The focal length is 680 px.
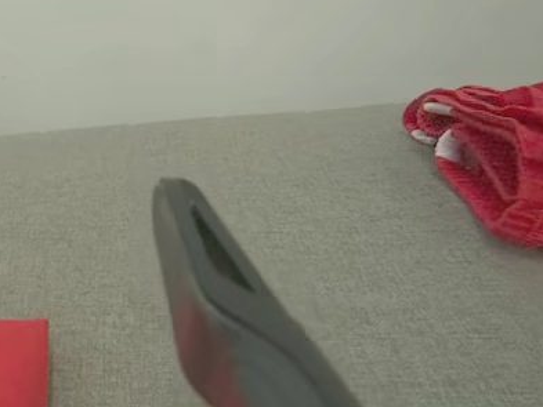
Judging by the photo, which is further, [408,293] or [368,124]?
[368,124]

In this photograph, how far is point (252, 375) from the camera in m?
0.082

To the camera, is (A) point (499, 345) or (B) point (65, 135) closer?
(A) point (499, 345)

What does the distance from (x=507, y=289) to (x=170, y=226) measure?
25.1 centimetres

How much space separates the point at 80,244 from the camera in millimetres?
332

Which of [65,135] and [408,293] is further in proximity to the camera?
[65,135]

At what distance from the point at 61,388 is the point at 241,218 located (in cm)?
13.6

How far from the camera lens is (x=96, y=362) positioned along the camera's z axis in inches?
10.61

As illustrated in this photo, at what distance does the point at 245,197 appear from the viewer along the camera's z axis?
0.379 meters

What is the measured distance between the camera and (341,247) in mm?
345

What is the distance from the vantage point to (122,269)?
1.038 ft

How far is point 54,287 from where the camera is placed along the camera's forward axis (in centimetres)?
30.3

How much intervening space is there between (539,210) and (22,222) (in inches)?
9.24

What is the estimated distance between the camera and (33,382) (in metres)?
0.243

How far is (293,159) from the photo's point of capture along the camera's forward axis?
0.425 metres

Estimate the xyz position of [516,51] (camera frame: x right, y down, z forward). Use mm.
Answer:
(200, -132, 662)

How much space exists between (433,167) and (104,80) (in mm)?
311

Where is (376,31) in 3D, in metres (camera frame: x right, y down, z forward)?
(0.087, -0.149, 0.630)

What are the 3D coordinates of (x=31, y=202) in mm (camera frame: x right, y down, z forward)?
(-130, 1, 367)

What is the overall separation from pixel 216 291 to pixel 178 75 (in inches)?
21.51

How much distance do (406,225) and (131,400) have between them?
166 millimetres
